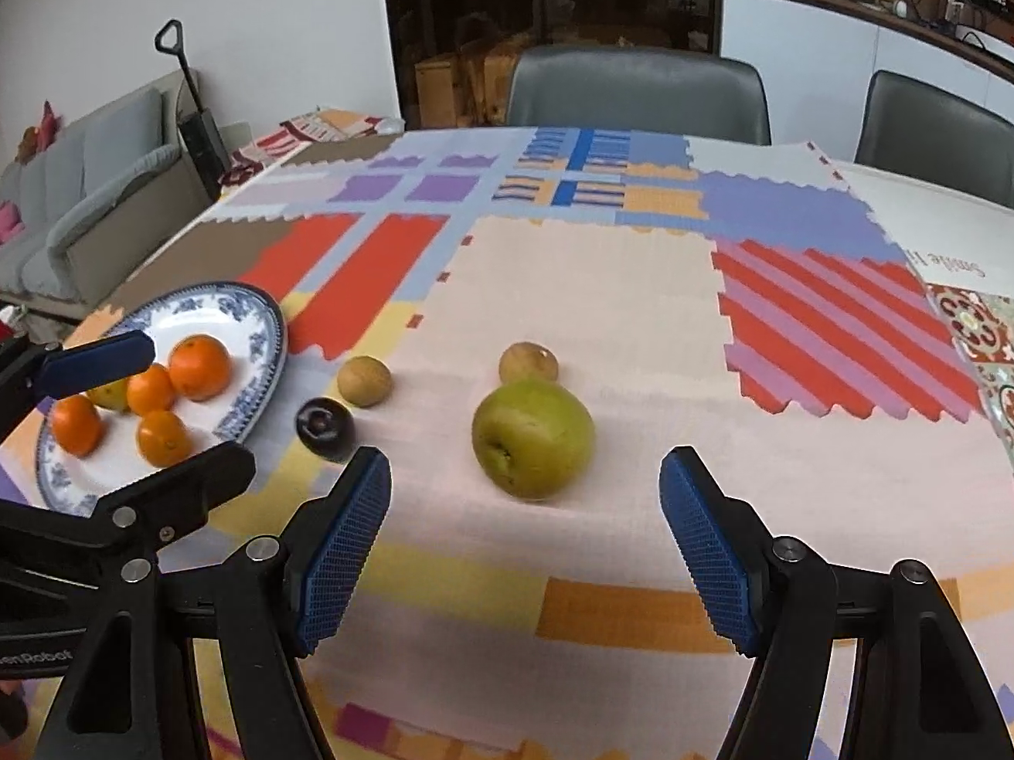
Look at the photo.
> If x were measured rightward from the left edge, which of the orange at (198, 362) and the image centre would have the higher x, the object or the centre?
The centre
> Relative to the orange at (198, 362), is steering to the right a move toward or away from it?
Away from
